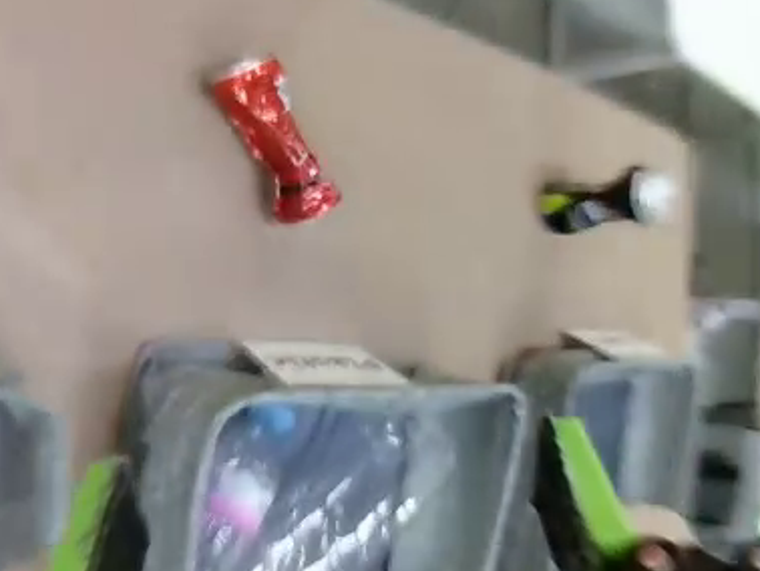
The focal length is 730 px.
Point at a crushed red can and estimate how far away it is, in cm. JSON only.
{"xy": [248, 89], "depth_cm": 48.2}
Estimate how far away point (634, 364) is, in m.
0.683
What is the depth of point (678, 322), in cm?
90.0
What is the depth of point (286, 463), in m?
0.539
